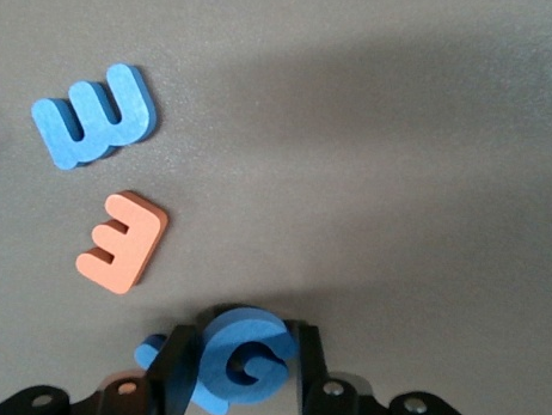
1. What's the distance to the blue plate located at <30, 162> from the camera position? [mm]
Can't see any blue plate.
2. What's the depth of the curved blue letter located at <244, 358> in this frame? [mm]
151 millimetres.
